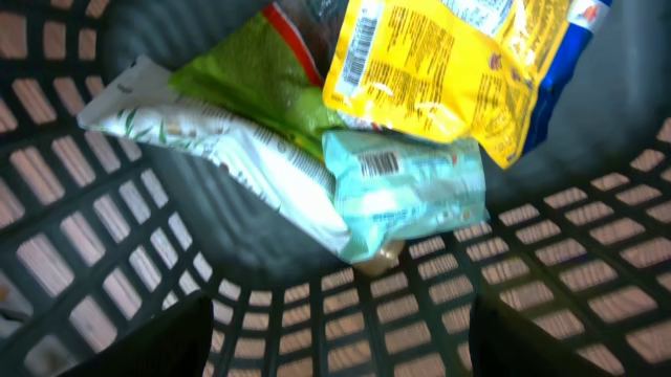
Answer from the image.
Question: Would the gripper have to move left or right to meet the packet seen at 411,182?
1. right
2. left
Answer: 1. right

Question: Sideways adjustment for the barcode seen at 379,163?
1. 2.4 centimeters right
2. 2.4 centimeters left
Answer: 1. 2.4 centimeters right

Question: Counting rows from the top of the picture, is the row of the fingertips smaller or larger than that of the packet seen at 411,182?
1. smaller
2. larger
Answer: 2. larger

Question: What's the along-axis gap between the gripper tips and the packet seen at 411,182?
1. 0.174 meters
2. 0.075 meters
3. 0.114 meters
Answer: 3. 0.114 meters

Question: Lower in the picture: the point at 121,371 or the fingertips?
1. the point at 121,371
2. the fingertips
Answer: 1. the point at 121,371

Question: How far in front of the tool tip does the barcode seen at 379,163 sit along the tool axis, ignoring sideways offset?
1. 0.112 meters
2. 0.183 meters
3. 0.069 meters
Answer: 1. 0.112 meters

